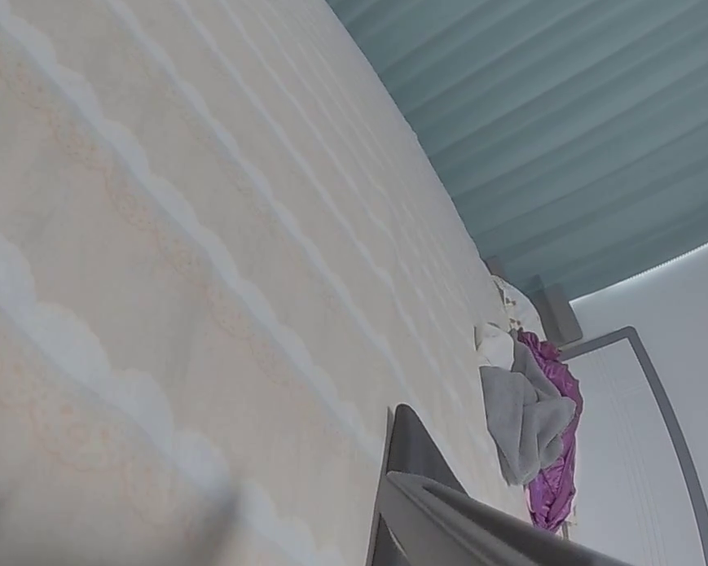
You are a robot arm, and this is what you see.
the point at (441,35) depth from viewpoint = 1417 mm.
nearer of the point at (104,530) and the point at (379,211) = The point at (104,530).
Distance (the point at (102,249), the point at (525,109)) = 1725 mm.
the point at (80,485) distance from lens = 81 mm.
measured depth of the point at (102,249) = 114 mm.
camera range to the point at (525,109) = 1551 mm.
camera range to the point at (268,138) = 267 mm.
